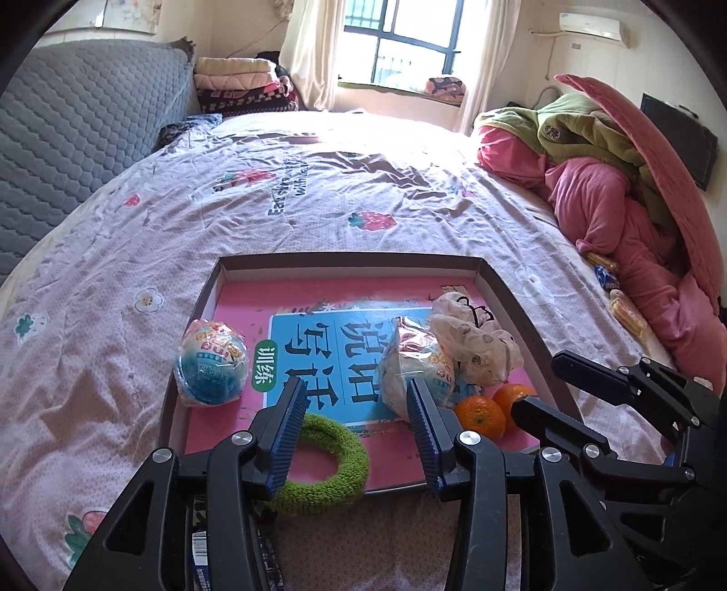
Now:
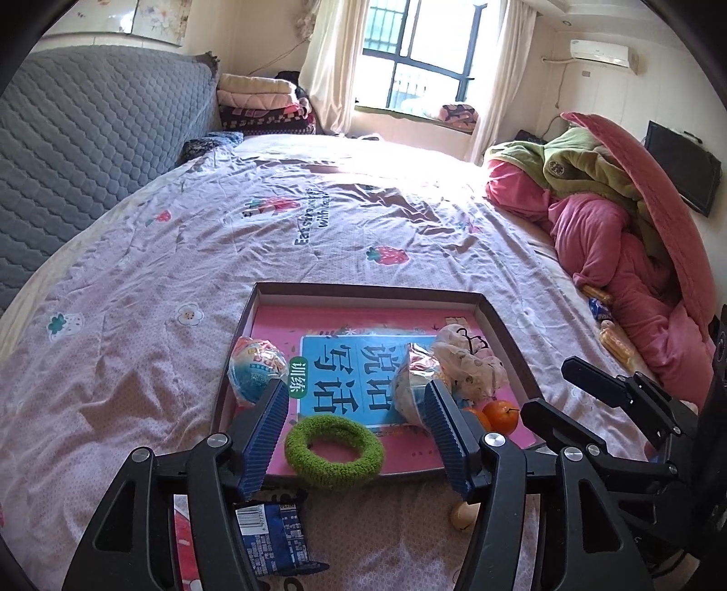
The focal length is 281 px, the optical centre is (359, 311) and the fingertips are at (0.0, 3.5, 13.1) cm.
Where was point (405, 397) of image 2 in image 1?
[395, 387]
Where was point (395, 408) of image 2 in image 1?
[383, 400]
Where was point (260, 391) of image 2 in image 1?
[210, 386]
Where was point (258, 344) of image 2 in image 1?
[209, 327]
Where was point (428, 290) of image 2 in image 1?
[420, 255]
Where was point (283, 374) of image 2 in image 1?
[241, 363]
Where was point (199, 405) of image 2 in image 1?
[154, 404]
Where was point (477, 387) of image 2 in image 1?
[486, 369]
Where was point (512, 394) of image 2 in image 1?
[527, 377]
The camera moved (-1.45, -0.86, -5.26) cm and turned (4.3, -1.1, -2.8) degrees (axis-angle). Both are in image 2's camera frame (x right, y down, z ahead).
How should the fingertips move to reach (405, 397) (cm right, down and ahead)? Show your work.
In image 1: (395, 387)
Lens distortion: too large to triangulate
Depth by eye ≈ 21.2 cm
Right of the camera ≈ 3.7 cm
Down from the camera ≈ 6.7 cm
From the fingertips = (right, down, depth) − fingertips = (3.7, 6.7, 21.2) − (0.0, 3.5, 13.1) = (3.7, 3.2, 8.1) cm
Between the fingers? no
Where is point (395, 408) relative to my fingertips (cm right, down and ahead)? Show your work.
In image 1: (383, 400)
Lens distortion: too large to triangulate
Depth by eye ≈ 22.5 cm
Right of the camera ≈ 3.1 cm
Down from the camera ≈ 8.1 cm
From the fingertips = (right, down, depth) − fingertips = (3.1, 8.1, 22.5) − (0.0, 3.5, 13.1) = (3.1, 4.6, 9.4) cm
Between the fingers? no
